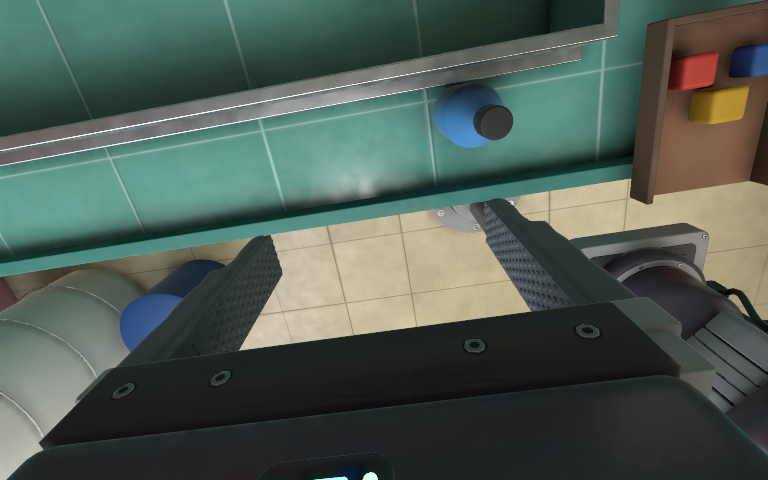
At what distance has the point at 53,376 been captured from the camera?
1.139m

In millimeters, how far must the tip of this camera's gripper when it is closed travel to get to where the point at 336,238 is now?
1309

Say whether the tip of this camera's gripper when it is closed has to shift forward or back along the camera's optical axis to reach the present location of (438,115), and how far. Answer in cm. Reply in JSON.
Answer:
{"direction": "forward", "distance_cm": 22.0}

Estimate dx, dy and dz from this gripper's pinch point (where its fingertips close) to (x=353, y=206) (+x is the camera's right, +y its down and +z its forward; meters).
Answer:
(-0.039, -0.045, 0.293)

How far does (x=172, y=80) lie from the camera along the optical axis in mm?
450

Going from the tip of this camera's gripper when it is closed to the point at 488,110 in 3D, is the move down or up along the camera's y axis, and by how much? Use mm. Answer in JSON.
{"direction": "up", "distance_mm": 106}

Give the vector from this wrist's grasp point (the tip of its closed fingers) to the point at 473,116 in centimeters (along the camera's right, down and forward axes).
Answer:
(8.6, -11.4, 14.3)

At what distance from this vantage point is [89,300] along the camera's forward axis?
137.5cm

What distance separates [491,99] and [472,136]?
3.8 cm

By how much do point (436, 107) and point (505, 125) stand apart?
0.502 feet

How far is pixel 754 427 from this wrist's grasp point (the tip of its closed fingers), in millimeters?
304

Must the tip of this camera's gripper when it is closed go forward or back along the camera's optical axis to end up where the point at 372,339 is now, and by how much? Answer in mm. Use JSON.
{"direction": "back", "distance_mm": 112}

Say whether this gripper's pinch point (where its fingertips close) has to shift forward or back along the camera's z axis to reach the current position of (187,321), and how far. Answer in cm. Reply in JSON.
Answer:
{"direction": "back", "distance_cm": 7.1}

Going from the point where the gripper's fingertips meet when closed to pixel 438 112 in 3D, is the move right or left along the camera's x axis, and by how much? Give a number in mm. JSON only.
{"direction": "right", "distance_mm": 65}

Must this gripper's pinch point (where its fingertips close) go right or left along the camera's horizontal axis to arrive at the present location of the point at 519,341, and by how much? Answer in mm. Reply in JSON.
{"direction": "right", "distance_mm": 28}

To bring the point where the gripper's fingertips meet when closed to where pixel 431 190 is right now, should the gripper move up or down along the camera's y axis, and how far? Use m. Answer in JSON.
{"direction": "up", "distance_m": 0.068}

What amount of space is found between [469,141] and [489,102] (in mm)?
44

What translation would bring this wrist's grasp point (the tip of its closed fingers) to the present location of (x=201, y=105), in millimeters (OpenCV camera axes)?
(-180, -134, 167)

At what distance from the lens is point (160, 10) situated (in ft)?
1.381

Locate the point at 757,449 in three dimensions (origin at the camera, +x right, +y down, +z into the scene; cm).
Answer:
(4.5, 2.5, 4.2)
